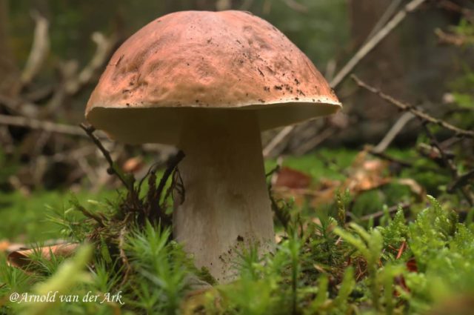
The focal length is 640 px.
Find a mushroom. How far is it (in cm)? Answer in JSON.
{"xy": [210, 119], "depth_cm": 32.8}
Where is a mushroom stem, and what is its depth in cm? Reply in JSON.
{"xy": [222, 190], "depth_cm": 32.5}
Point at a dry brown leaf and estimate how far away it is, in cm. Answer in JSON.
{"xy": [45, 253], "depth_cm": 34.0}
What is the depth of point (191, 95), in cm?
28.4
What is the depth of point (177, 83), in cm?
28.6
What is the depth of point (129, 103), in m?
0.293
